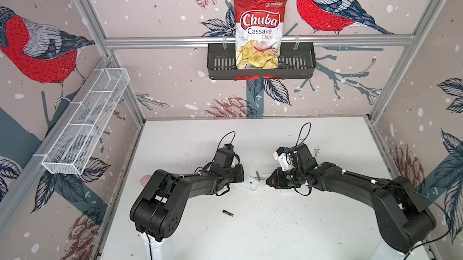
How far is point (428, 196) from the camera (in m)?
0.91
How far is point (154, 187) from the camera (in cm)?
53.8
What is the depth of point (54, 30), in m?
0.74
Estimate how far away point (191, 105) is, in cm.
122.5
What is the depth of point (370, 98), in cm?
120.4
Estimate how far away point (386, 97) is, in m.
1.16
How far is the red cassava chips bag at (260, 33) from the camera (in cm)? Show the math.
Edge pixels: (236, 33), (284, 33)
Real span ≈ 17.2 cm
Span in the image = 284 - 236 = 48 px
Focal length ≈ 240 px
Depth = focal length * real span / span in the image = 240 * 17.2 / 48 = 86.0 cm
